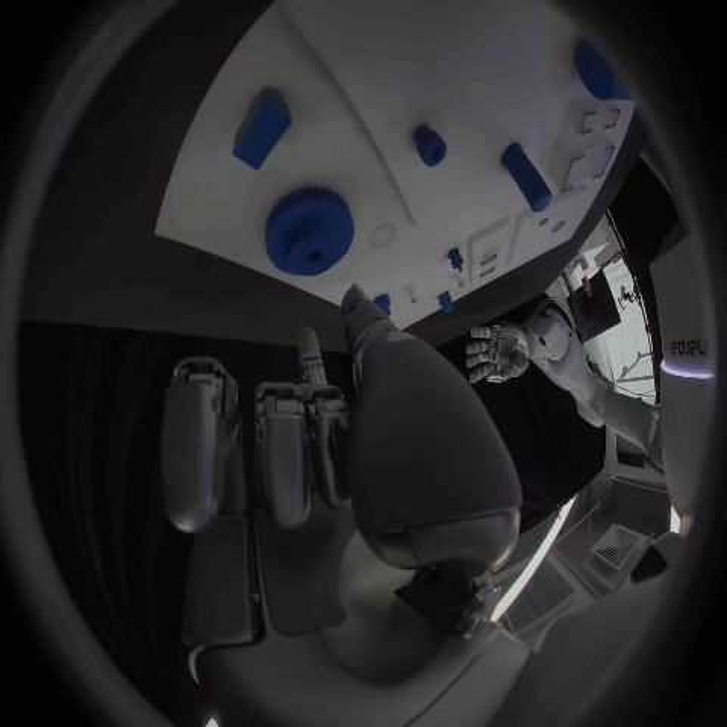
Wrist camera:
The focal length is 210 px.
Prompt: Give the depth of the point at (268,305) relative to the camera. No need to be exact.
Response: around 19 cm

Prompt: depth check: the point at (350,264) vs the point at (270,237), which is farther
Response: the point at (350,264)

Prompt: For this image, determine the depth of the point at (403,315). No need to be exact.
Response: around 34 cm

